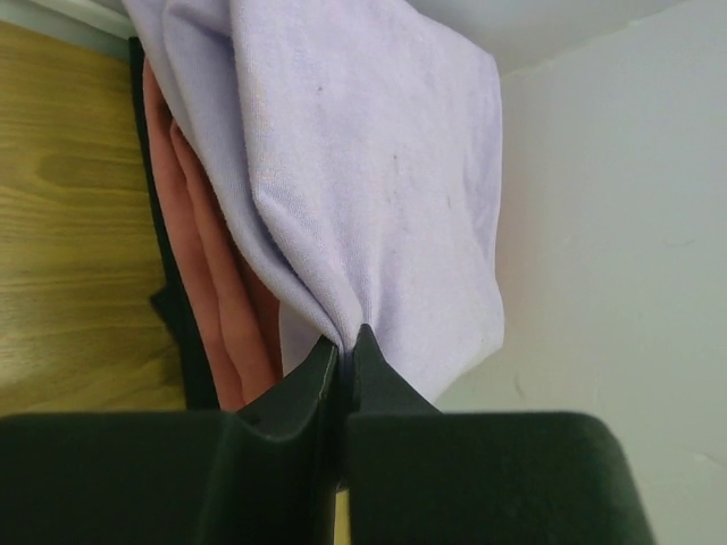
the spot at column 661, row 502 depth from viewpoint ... 32cm
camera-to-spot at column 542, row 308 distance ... 36cm
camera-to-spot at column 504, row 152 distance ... 38cm
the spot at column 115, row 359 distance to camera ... 19cm
